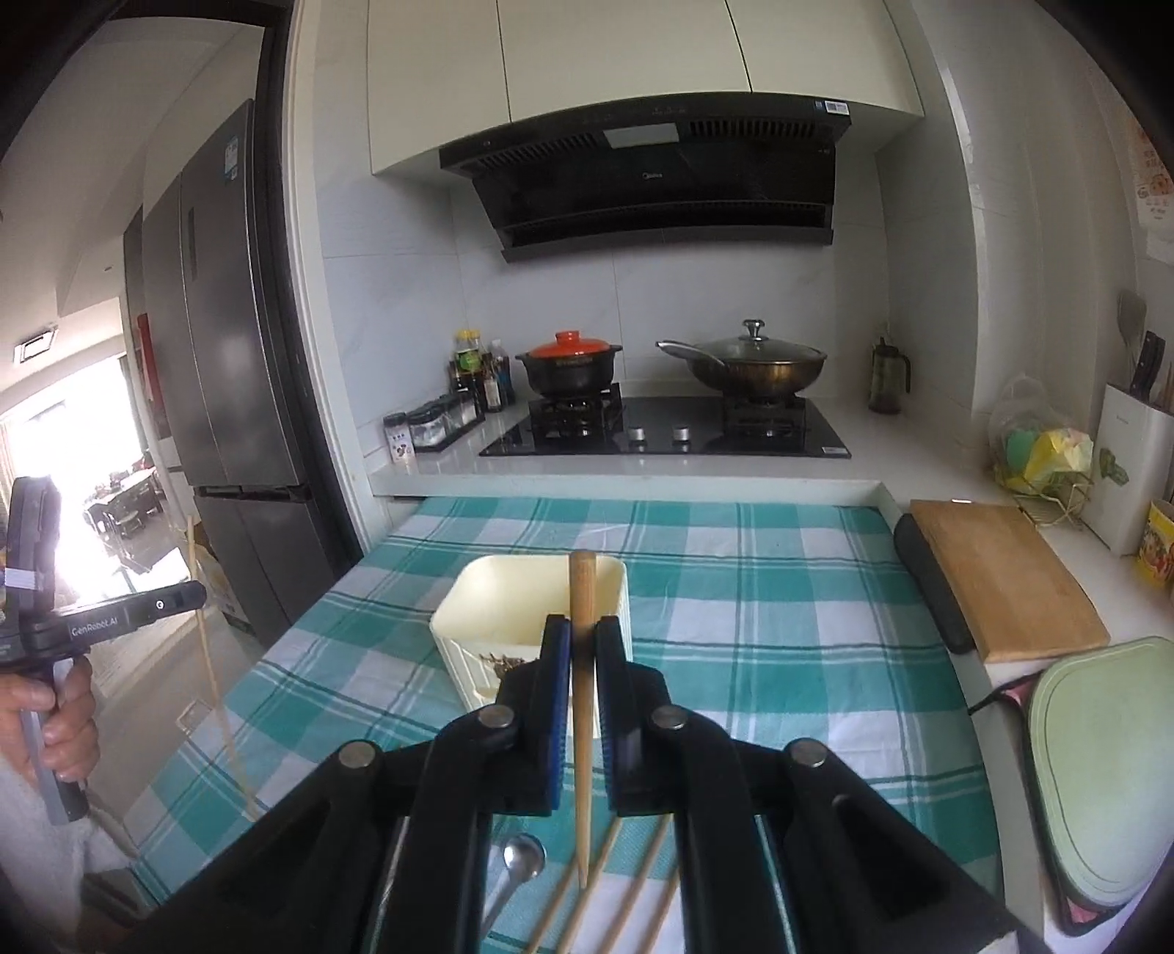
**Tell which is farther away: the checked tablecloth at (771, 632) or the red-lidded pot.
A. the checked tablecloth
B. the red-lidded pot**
B

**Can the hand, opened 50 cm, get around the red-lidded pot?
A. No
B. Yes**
B

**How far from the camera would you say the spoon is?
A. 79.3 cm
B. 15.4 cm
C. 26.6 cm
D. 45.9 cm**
C

